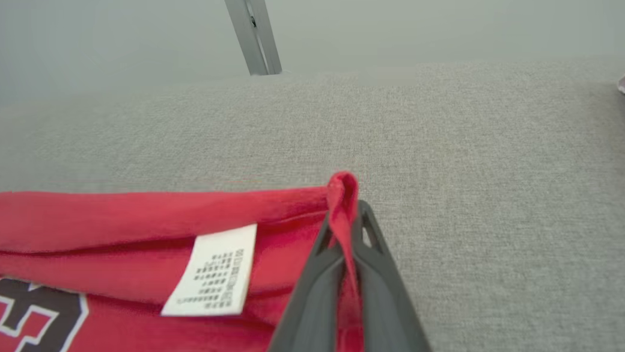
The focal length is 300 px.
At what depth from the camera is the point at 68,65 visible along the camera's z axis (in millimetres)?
761

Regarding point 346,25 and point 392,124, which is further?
point 346,25

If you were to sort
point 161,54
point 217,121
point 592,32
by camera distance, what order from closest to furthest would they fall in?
point 217,121
point 592,32
point 161,54

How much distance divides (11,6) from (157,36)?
1.108ft

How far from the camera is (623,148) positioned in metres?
0.17

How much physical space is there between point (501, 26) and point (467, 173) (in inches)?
21.13

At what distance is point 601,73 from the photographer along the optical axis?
0.25 metres

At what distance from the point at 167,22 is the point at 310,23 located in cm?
30.7

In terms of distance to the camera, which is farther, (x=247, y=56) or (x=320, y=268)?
(x=247, y=56)

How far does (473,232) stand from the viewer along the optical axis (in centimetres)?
14.6

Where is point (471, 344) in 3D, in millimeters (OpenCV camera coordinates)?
(64, 68, 111)

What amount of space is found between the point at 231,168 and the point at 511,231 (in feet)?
0.59

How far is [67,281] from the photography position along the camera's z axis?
6.14 inches

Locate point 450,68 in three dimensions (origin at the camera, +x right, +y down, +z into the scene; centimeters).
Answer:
(14.6, -11.4, 30.6)

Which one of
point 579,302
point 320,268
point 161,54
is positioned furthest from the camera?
point 161,54

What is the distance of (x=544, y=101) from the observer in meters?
0.22

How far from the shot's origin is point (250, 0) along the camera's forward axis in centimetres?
60.3

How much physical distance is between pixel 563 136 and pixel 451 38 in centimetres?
47.1

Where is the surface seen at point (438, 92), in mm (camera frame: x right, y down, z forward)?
(113, -75, 260)

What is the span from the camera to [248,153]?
22.7 cm

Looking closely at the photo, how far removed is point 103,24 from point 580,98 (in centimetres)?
85.8

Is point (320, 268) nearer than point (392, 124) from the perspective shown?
Yes

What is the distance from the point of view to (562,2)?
49.7 cm
